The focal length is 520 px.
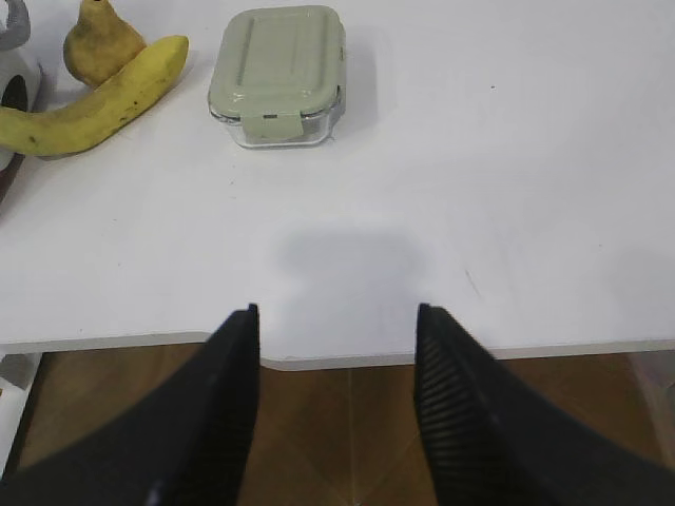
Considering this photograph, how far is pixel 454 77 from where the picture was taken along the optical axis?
1.562 ft

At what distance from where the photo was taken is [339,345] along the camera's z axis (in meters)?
0.33

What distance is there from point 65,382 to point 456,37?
3.847 ft

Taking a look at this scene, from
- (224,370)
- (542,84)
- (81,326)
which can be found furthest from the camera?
(542,84)

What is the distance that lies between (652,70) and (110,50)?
480 mm

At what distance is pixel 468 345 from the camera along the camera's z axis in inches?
3.87

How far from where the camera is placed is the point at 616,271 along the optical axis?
0.34 meters

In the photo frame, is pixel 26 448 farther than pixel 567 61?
Yes

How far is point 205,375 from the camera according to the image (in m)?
0.09

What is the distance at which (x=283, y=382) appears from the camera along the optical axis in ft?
3.81

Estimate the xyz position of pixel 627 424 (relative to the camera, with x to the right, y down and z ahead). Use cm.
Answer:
(56.4, 37.5, 102.5)

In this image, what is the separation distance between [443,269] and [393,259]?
35 mm

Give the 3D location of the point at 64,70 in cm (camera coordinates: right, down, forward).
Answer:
(-28.0, -16.7, 53.2)

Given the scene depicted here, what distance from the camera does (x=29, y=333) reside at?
350 millimetres

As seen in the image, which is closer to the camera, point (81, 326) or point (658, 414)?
point (81, 326)

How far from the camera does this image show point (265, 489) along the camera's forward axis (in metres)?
1.04

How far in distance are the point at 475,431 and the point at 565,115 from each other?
0.41 meters
